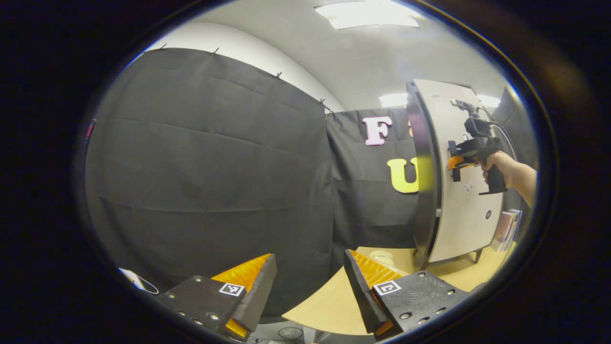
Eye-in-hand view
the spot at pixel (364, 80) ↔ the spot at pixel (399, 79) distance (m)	0.7
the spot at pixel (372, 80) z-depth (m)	2.1
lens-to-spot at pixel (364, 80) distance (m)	2.1
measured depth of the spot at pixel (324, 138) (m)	1.4
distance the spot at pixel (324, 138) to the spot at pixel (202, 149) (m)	1.1
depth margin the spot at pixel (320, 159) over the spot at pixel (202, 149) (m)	0.7
